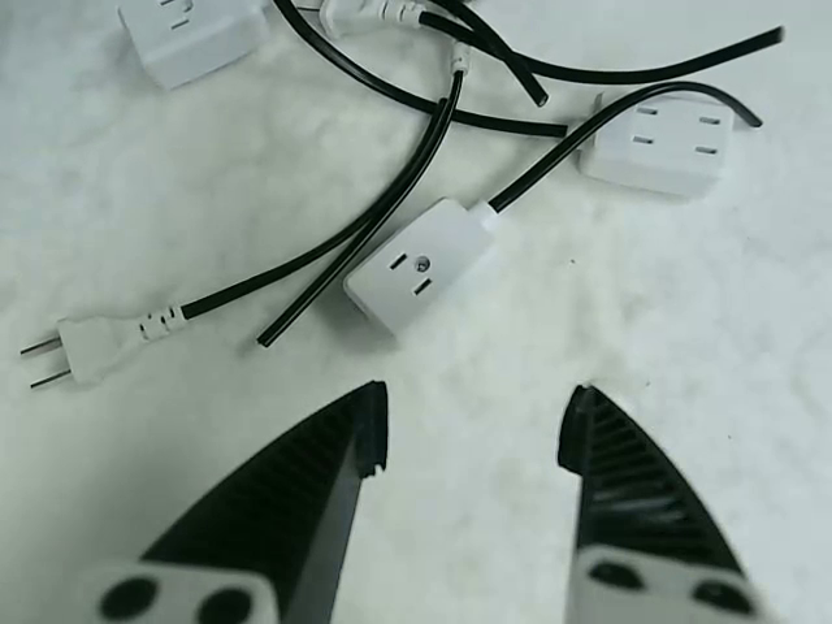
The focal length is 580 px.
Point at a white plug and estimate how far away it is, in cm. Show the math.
Pixel: (666, 146)
Endpoints: (600, 130), (726, 154)
Apparent size = √((726 - 600)² + (154 - 130)²) = 128 px
Real size ≈ 4.4 cm
Distance from the camera = focal length · real size / apparent size = 580 · 4.4 / 128 = 19.9 cm
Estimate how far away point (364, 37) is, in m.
0.236
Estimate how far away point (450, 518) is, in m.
0.195
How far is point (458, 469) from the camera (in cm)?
19.9
